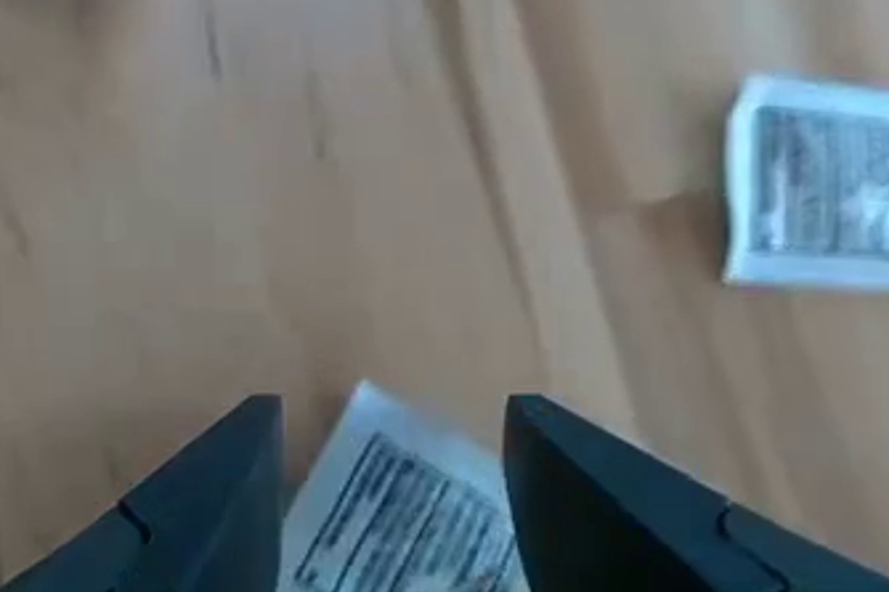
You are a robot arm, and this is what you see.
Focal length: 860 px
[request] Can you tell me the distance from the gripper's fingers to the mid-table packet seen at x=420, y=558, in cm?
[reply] 2.5 centimeters
